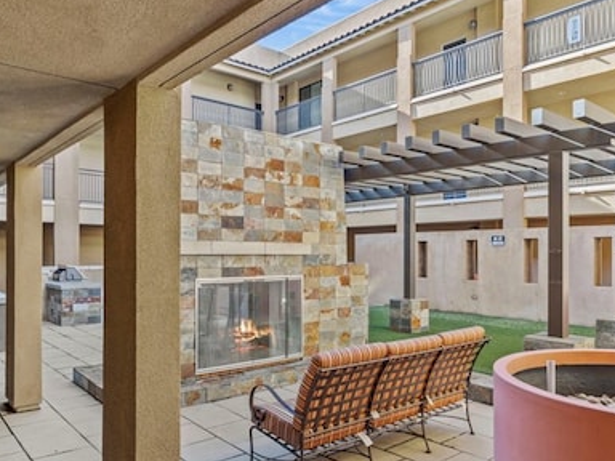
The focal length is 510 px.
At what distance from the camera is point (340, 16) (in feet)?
59.3

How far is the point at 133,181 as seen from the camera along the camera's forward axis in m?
2.87

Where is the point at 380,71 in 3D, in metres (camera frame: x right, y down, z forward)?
(2.42, -5.23, 17.08)

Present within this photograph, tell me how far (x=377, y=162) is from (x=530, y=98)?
21.9 feet

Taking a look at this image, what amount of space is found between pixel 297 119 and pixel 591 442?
17368 mm

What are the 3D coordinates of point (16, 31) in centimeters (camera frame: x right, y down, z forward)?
(-128, -88, 233)

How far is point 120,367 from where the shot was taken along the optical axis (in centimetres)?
295

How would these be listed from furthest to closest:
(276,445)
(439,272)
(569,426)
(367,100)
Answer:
(367,100) → (439,272) → (276,445) → (569,426)

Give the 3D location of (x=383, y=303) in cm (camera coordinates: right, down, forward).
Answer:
(224, 214, 1488)

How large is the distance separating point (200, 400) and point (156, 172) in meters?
3.64

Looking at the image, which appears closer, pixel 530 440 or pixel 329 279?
pixel 530 440

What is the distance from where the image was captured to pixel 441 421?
507cm

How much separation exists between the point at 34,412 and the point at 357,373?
149 inches

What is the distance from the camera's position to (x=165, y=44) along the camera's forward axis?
2451 millimetres

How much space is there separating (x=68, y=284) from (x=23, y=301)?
6.79 metres

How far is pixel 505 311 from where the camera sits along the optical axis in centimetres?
1195

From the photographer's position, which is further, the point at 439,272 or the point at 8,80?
the point at 439,272

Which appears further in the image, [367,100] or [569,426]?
[367,100]

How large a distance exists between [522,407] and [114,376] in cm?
224

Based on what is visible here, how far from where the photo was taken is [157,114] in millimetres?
2923

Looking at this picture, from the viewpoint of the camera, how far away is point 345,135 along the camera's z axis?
16343mm

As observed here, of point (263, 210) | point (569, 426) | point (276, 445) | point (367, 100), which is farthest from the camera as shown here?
point (367, 100)

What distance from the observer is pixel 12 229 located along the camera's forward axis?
544 centimetres
